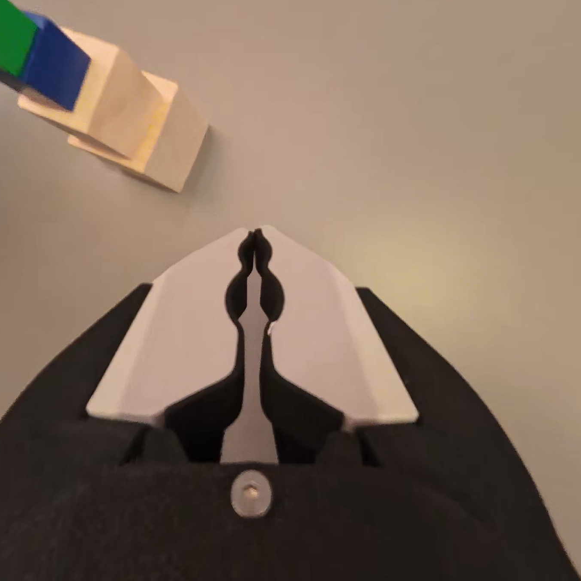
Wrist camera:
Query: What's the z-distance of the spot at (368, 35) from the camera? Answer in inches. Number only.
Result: 8.0
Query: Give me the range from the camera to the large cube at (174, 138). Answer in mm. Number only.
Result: 183
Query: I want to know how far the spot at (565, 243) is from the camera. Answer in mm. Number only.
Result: 201
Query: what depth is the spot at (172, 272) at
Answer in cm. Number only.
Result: 9.7
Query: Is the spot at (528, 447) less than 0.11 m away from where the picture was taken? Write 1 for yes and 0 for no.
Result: 0
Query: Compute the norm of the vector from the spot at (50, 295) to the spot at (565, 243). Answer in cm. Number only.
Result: 32.2
